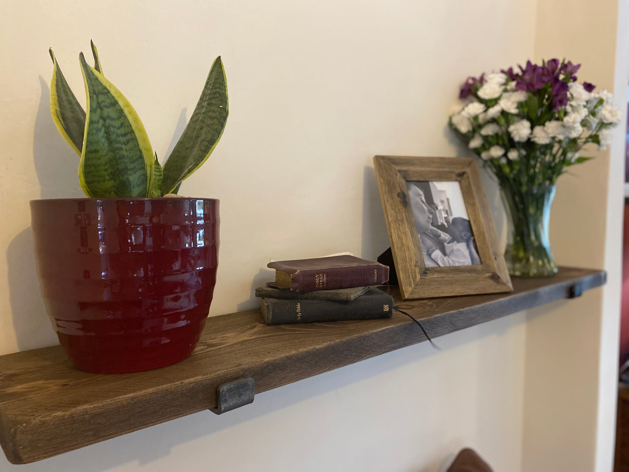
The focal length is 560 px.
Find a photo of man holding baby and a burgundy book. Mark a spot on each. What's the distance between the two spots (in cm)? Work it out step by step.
Photo of man holding baby: at (443, 224), depth ≈ 88.0 cm
Burgundy book: at (329, 273), depth ≈ 67.4 cm
Offset in the image plane ≈ 19.5 cm
Depth offset = 88.0 − 67.4 = 20.6 cm
Distance = √(offset in the image plane² + depth offset²) = √(19.5² + 20.6²) = 28.4 cm
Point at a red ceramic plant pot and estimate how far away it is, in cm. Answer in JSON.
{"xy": [126, 277], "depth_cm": 52.0}
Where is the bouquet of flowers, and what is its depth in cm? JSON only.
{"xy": [532, 144], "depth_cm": 100.8}
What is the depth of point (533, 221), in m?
1.057
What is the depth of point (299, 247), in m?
0.821
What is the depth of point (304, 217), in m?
0.825
